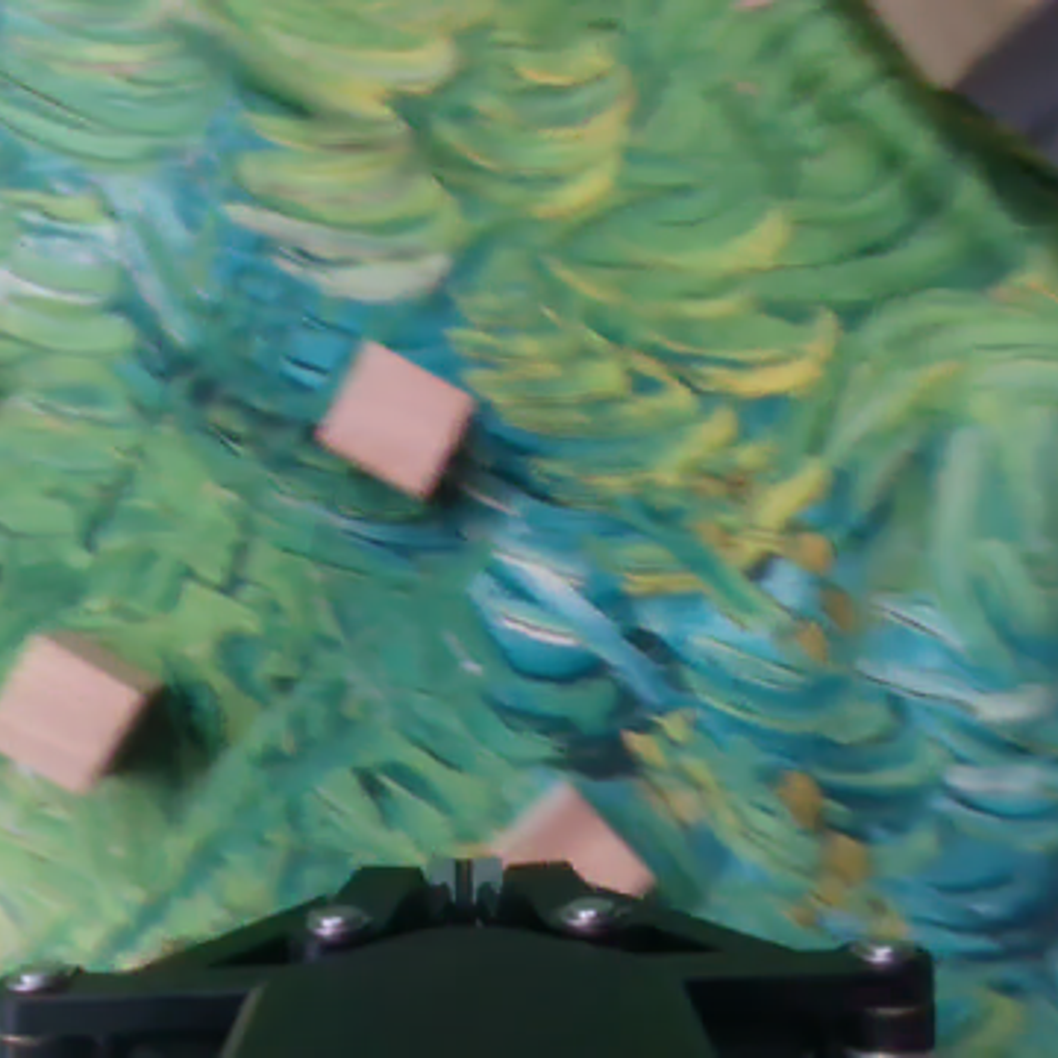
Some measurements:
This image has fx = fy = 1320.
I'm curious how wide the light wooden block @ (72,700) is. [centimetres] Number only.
3.1
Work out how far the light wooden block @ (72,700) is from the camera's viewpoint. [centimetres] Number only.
33.2
